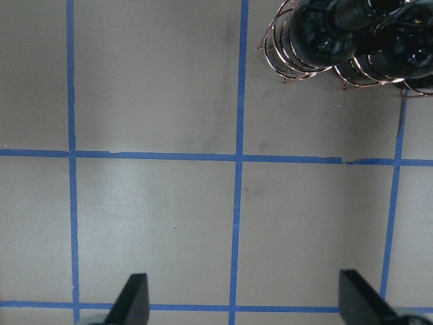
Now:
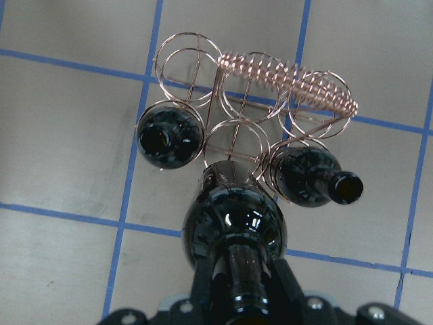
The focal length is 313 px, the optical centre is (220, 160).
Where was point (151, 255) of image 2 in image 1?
[275, 186]
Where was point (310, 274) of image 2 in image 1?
out of view
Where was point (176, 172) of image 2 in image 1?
[291, 92]
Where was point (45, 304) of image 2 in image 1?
[172, 251]
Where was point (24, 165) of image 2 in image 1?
[125, 108]
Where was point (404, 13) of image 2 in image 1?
out of view
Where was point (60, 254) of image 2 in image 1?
[179, 198]
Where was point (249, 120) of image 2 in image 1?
hidden
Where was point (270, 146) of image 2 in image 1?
hidden
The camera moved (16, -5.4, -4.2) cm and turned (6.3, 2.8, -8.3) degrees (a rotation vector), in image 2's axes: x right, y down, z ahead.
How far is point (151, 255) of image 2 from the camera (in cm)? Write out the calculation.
In image 1: (275, 186)
Lens distortion: small
With the camera's turn undone = (275, 186) rotated by (-6.3, -2.8, 8.3) degrees = (253, 227)
Disparity in x = 253 − 151 = 102 px
Pixels from centre = 253 − 220 = 33 px
Depth = (focal length × move right − pixels from centre × move ahead) ÷ disparity = (313 × 16 − 33 × (-4.2)) ÷ 102 = (5008 − (-138.6)) ÷ 102 = 5146.6 ÷ 102 = 50.5 cm
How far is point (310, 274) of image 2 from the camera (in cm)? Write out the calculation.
In image 1: out of view, so can't triangulate
Depth ≈ 51.8 cm
